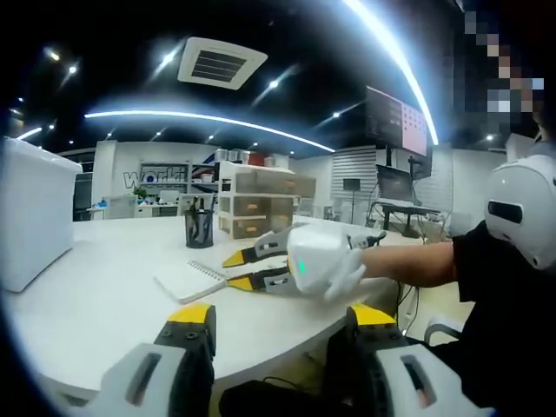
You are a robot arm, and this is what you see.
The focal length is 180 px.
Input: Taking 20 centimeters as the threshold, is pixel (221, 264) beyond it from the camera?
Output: yes
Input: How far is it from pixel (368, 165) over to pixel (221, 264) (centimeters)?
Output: about 526 centimeters
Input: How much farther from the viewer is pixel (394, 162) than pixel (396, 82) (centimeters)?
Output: about 241 centimeters
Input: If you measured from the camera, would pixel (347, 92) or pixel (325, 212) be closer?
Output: pixel (347, 92)
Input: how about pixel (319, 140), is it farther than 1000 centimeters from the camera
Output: no
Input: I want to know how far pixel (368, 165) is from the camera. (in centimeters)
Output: about 463 centimeters
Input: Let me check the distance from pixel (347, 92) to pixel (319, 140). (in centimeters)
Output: about 245 centimeters
